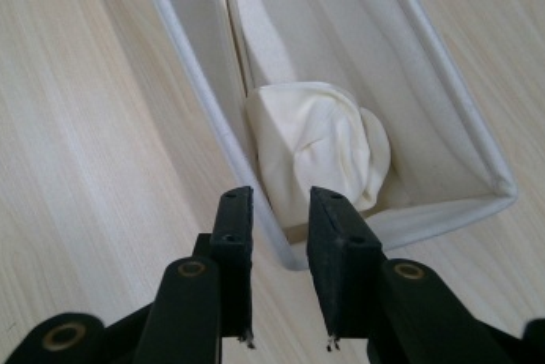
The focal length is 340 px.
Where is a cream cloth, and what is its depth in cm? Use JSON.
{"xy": [320, 136], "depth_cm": 18.7}
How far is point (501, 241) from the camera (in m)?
0.235
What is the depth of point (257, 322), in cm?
23.4
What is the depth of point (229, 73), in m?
0.242
